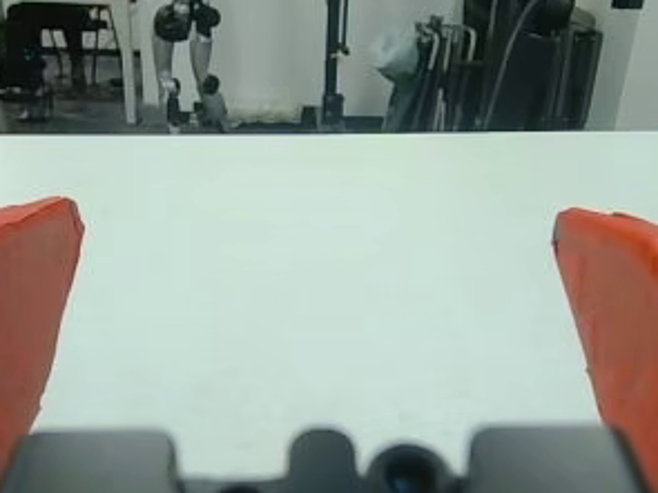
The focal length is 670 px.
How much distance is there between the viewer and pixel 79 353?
271mm

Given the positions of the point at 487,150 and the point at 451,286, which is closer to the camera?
the point at 451,286

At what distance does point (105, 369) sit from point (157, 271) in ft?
0.307

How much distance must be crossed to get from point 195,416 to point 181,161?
0.328 meters

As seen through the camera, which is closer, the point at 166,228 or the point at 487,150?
the point at 166,228

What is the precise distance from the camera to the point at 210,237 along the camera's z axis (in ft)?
1.291

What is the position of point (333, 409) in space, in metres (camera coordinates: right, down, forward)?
(0.002, 0.061, 0.248)

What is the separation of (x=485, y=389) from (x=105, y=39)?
335.2cm

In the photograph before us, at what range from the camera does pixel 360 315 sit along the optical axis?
31.9 centimetres

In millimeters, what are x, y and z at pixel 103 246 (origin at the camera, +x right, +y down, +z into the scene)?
(-125, 0, 372)

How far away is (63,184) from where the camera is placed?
1.522 feet

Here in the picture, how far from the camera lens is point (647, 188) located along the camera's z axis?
54.5cm

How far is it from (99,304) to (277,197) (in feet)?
0.611

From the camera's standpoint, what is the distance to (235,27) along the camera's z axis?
9.523 ft

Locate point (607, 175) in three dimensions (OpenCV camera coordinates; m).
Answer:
(0.237, -0.060, 0.579)

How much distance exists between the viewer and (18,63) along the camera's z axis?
10.494ft

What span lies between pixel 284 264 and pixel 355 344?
0.293ft

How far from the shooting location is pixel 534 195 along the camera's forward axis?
0.517m

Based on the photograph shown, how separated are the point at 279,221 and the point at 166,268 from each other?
98 millimetres

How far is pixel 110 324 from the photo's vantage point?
295 millimetres
